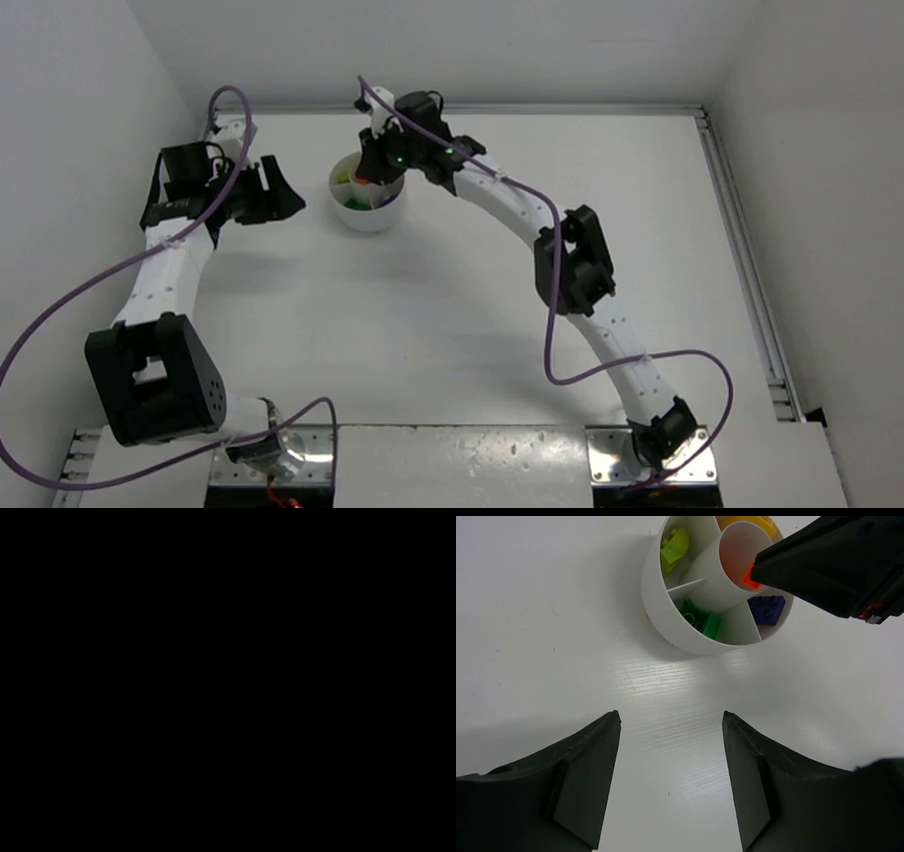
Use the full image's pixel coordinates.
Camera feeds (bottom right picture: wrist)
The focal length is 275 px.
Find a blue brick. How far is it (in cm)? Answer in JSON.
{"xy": [767, 608], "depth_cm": 28.4}
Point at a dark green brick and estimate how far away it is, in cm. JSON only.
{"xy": [701, 621], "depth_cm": 29.6}
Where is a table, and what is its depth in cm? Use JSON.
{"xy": [540, 656], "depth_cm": 27.9}
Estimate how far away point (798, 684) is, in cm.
40.1
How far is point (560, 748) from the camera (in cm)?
9.4
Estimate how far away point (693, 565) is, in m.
0.275
